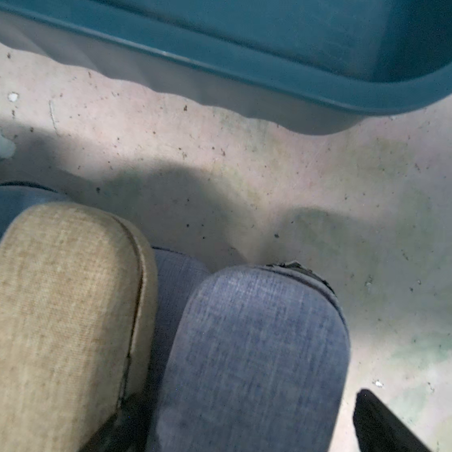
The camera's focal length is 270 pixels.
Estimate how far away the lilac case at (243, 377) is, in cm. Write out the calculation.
Physical span ≈ 5.3 cm
Edge pixels: (167, 362), (341, 398)
Span in the image = √((341 - 167)² + (398 - 362)²) = 178 px
Distance = focal length · physical span / span in the image = 270 · 5.3 / 178 = 8.0 cm
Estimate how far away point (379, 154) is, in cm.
15.5
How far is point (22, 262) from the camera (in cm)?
8.3
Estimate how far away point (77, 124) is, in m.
0.143
